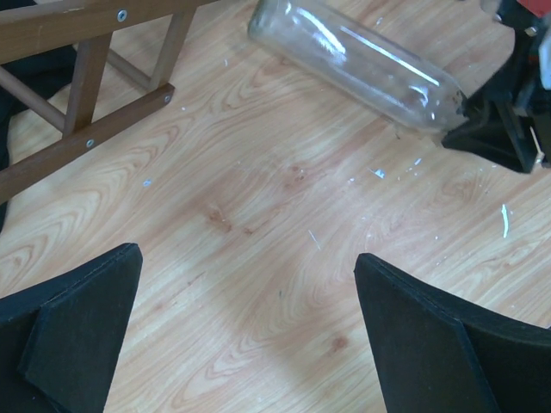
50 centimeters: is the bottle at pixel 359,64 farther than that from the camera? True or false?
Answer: false
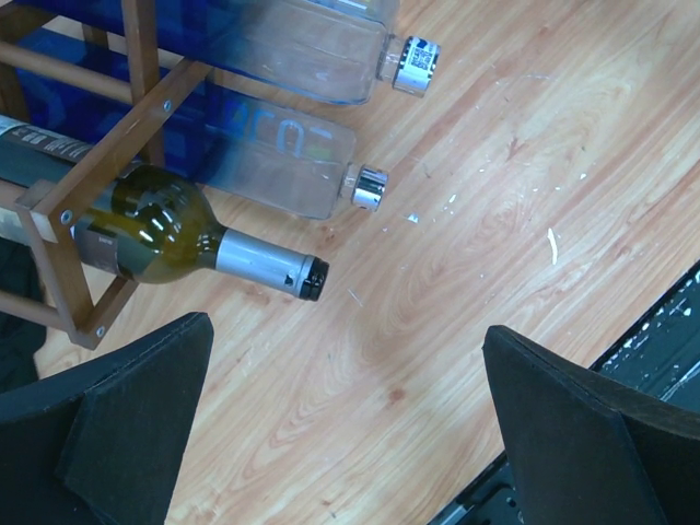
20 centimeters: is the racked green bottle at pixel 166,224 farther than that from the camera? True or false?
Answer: true
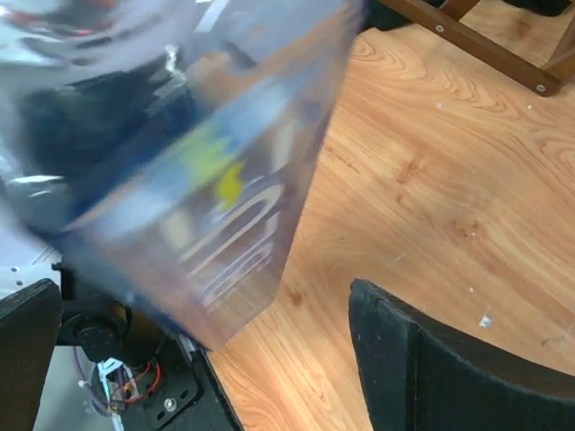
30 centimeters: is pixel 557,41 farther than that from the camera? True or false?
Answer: true
